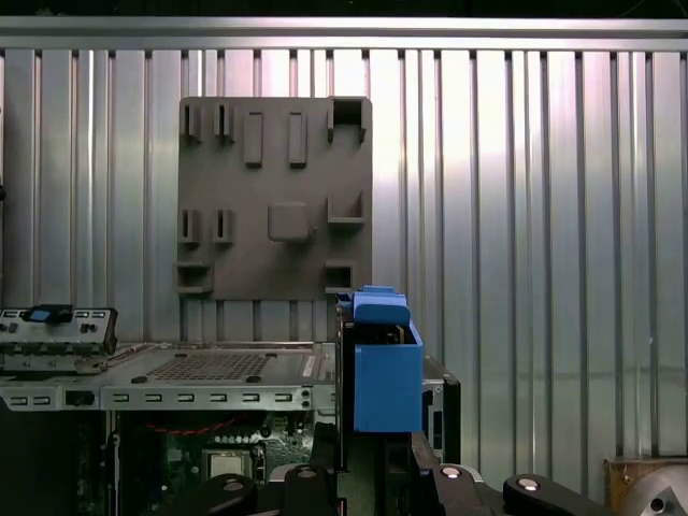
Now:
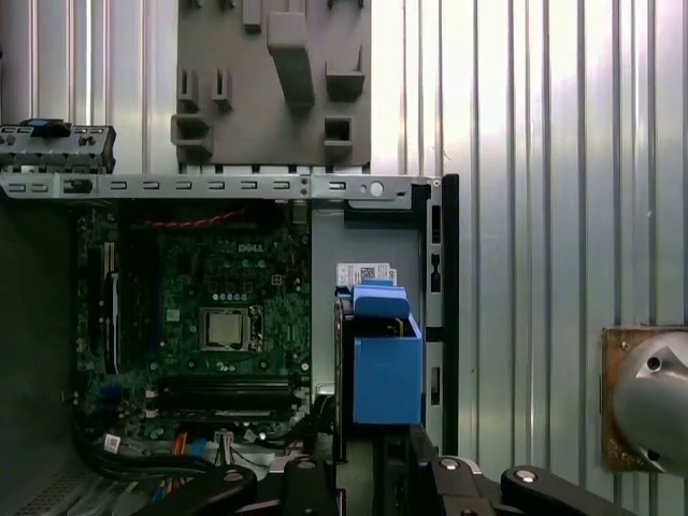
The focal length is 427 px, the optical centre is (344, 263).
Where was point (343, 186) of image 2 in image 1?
hidden
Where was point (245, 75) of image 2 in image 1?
[246, 212]
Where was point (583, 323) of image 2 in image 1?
[584, 453]
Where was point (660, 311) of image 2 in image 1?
[662, 439]
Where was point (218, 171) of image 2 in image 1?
[219, 307]
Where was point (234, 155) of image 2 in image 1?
[236, 293]
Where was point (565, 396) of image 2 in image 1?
out of view
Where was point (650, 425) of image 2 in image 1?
out of view
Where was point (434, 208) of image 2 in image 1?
[436, 413]
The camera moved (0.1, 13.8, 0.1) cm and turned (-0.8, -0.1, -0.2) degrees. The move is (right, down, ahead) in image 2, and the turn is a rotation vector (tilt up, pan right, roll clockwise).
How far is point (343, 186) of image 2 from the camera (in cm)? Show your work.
Match in image 1: hidden, so can't triangulate
Estimated depth ≈ 28.7 cm
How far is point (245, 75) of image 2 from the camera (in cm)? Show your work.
Match in image 1: (246, 212)
Lens distortion: small
With the camera's turn undone = (246, 212) rotated by (0.8, 0.1, 0.2) degrees = (247, 206)
Parallax in y = 206 − 75 = 131 px
Pixels from centre = 206 − 263 = -57 px
Depth = (focal length × move down − pixels from centre × move ahead) / parallax = (427 × 13.8 − (-57) × 0.1) / 131 = (5892.6 − (-5.7)) / 131 = 5898.3 / 131 = 45.0 cm
